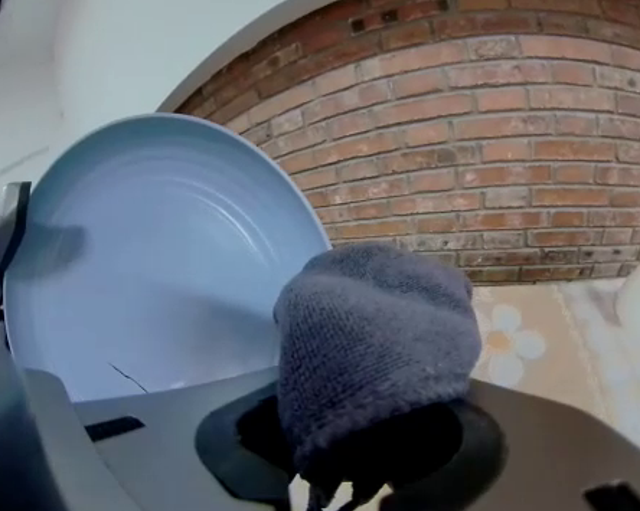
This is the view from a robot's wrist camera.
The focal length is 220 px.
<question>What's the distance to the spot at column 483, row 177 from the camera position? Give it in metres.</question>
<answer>0.425 meters</answer>
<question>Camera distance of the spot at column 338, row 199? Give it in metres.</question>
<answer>0.654 meters</answer>
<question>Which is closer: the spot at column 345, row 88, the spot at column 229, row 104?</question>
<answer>the spot at column 345, row 88</answer>
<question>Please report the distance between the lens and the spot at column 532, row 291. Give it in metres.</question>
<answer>0.345 meters</answer>
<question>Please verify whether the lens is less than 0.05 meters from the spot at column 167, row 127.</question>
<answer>no</answer>
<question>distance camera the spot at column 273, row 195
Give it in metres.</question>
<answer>0.136 meters</answer>
